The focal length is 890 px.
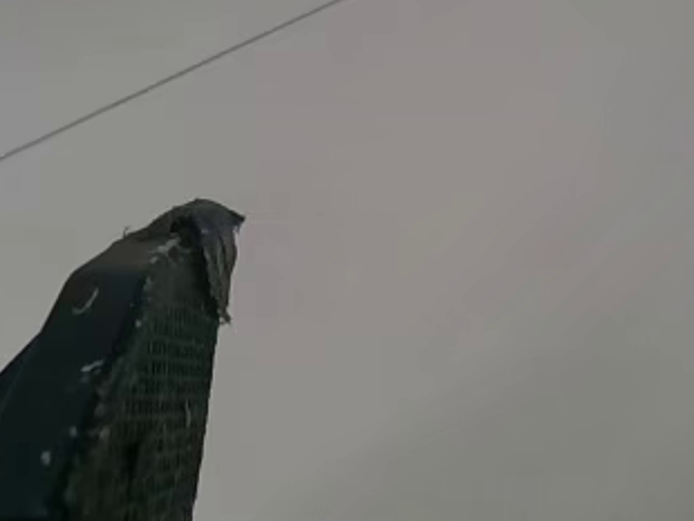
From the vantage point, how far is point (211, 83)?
291mm

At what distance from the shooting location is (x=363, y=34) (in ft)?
0.939

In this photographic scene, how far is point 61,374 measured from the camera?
0.069 metres

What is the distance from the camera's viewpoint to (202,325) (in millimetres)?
97

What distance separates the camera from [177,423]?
0.085m

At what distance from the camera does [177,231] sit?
0.094 meters

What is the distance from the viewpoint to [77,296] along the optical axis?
3.08 inches

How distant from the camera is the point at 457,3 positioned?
0.284 meters

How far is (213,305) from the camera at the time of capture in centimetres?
10.1
